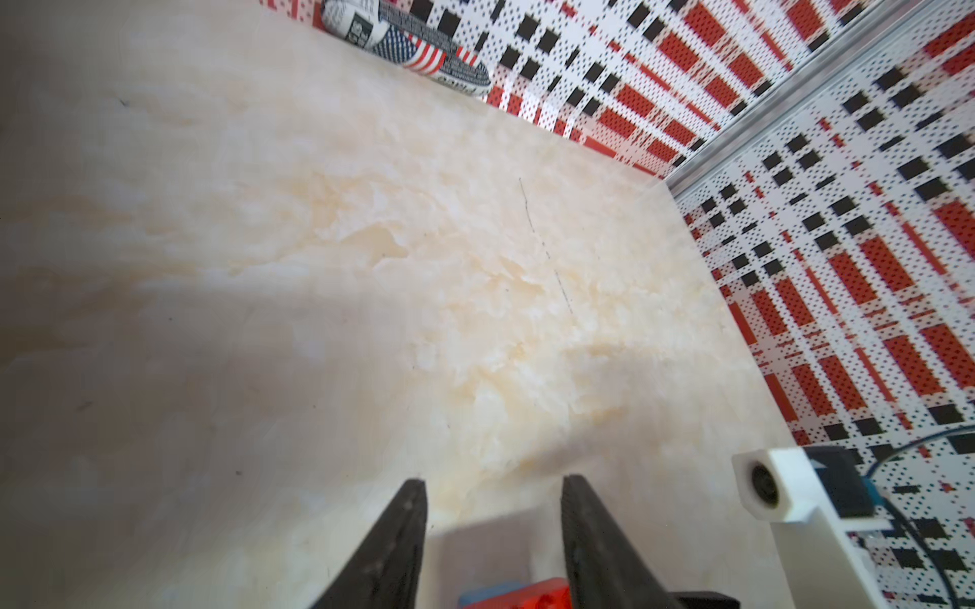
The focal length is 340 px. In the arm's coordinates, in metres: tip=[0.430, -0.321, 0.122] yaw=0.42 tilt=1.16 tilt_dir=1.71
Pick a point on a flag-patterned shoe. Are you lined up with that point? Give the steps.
Flag-patterned shoe: at (405, 42)
Spot straight below the gripper: (382, 520)
Error right in the image: about -0.053 m (as if seen from straight overhead; perspective puts the point's pixel right of the landing spot)
Error up in the image: about 0.339 m
Image right, in the arm's axes = (cos(yaw), sin(yaw)) = (cos(0.42), sin(0.42)) = (0.913, 0.408)
Image up, in the arm's axes = (-sin(yaw), cos(yaw)) = (-0.408, 0.913)
Move = error right * image right + error up * image up = -0.053 * (0.913, 0.408) + 0.339 * (-0.408, 0.913) = (-0.187, 0.288) m
Target = tip + move = (0.430, -0.321) + (-0.187, 0.288) = (0.243, -0.033) m
Distance to move = sqrt((-0.187)^2 + 0.288^2) = 0.343 m
Lined up (within 0.02 m)? 0.343 >= 0.02, so no
